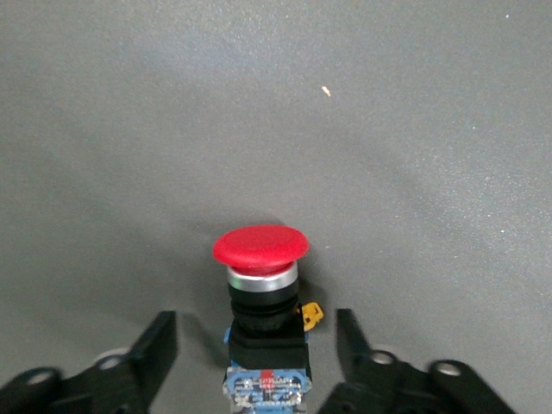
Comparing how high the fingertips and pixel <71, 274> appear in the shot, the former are lower.
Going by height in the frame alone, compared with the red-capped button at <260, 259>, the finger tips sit lower.
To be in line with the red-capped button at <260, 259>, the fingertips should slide 0.004 m right.
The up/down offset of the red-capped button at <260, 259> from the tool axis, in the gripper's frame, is 0.047 m up.
